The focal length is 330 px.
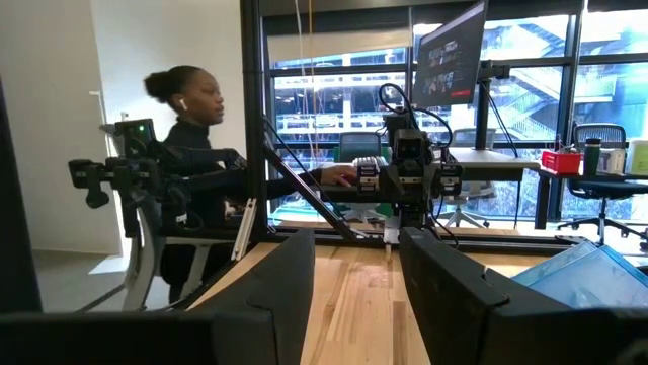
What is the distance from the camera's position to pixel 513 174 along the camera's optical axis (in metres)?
1.026

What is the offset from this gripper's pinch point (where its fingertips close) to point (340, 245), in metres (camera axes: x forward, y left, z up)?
(0.658, -0.024, -0.128)

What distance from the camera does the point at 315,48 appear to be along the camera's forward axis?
3.286 meters

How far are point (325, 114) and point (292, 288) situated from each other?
338.2 centimetres

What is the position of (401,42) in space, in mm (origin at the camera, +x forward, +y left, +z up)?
(3162, -732, 1363)

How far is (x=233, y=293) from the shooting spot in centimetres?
6.4

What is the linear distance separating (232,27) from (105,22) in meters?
0.959

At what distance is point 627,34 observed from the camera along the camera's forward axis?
282.8 cm

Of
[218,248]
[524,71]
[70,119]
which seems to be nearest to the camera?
[218,248]

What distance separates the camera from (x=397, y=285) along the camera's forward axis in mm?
575

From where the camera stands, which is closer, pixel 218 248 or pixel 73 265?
pixel 218 248

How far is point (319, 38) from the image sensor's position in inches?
128.54

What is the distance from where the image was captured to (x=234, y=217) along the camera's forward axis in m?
0.888

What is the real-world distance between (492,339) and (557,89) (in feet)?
12.271

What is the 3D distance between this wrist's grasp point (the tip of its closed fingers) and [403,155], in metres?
0.509

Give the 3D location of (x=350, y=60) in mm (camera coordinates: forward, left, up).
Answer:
(3258, -249, 1220)

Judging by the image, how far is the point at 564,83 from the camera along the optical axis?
9.816ft

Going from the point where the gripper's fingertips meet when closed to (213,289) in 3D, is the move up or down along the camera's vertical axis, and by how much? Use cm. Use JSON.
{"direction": "down", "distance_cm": 16.6}

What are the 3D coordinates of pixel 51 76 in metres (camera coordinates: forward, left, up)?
(2.338, 1.979, 0.767)

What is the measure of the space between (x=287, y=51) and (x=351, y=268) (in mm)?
3106

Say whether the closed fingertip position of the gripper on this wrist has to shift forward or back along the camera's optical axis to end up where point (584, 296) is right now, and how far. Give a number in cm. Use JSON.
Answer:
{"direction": "forward", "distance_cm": 24.5}

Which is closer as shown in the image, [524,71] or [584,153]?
[584,153]

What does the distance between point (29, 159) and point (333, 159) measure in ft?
8.282

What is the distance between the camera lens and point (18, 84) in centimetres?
236.3

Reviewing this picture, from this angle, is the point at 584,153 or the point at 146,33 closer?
the point at 584,153

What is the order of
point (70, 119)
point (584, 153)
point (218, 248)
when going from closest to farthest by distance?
point (218, 248)
point (584, 153)
point (70, 119)

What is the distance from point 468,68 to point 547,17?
256.0 centimetres
